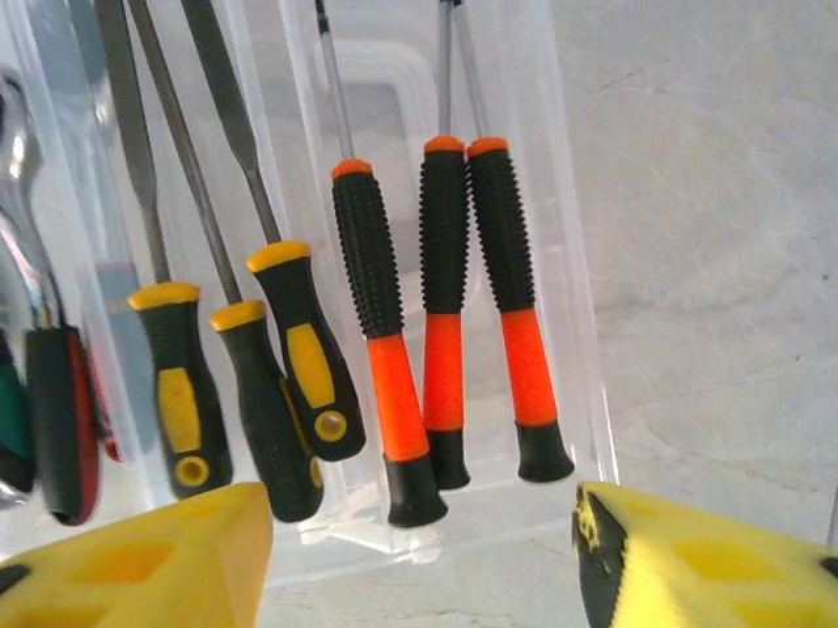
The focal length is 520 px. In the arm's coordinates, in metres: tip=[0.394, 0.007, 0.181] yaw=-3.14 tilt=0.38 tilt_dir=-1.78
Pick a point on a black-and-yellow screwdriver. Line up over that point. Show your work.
Black-and-yellow screwdriver: at (327, 406)
Going straight down, the gripper lands at: (407, 440)
Error right in the image ≈ -0.021 m
Error up in the image ≈ 0.007 m
Image right, in the arm's axes = (cos(yaw), sin(yaw)) = (cos(-3.14), sin(-3.14)) = (-1.000, -0.002)
Image up, in the arm's axes = (-sin(yaw), cos(yaw)) = (0.002, -1.000)
Move = error right × image right + error up × image up = -0.021 × (-1.000, -0.002) + 0.007 × (0.002, -1.000) = (0.021, -0.007) m
Goal = tip + move = (0.394, 0.007) + (0.021, -0.007) = (0.415, 0.000) m
Length of the move = √(0.021² + (-0.007)²) = 0.022 m
Lined up before moving (within 0.02 m)? 0.022 ≥ 0.02, so no
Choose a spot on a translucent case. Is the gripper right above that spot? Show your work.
Translucent case: at (385, 38)
Going straight down, the gripper lands at: (407, 440)
Error right in the image ≈ -0.001 m
Error up in the image ≈ 0.153 m
Image right, in the arm's axes = (cos(yaw), sin(yaw)) = (cos(-3.14), sin(-3.14)) = (-1.000, -0.002)
Image up, in the arm's axes = (-sin(yaw), cos(yaw)) = (0.002, -1.000)
Move = error right × image right + error up × image up = -0.001 × (-1.000, -0.002) + 0.153 × (0.002, -1.000) = (0.001, -0.153) m
Goal = tip + move = (0.394, 0.007) + (0.001, -0.153) = (0.395, -0.146) m
Length of the move = √(0.001² + (-0.153)²) = 0.153 m
Lined up (within 0.02 m)? 0.153 ≥ 0.02, so no
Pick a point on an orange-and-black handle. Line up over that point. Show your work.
Orange-and-black handle: at (492, 183)
Going straight down, the gripper lands at: (407, 440)
Error right in the image ≈ 0.024 m
Error up in the image ≈ 0.065 m
Image right, in the arm's axes = (cos(yaw), sin(yaw)) = (cos(-3.14), sin(-3.14)) = (-1.000, -0.002)
Image up, in the arm's axes = (-sin(yaw), cos(yaw)) = (0.002, -1.000)
Move = error right × image right + error up × image up = 0.024 × (-1.000, -0.002) + 0.065 × (0.002, -1.000) = (-0.024, -0.065) m
Goal = tip + move = (0.394, 0.007) + (-0.024, -0.065) = (0.370, -0.058) m
Length of the move = √((-0.024)² + (-0.065)²) = 0.069 m
Lined up before moving (within 0.02 m)? 0.069 ≥ 0.02, so no
